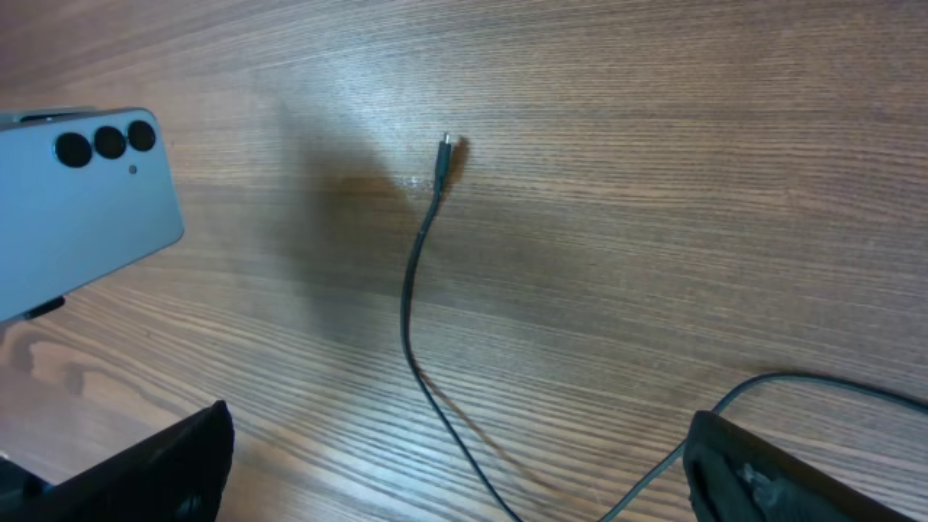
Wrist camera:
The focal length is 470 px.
(1) How much approach distance remains between the fingertips and the phone at x=92, y=216?
Solution: About 12.1 cm.
(2) Could you tell me how far to the left or right the phone at x=92, y=216 is from the fingers?
Solution: Left by 16.2 cm.
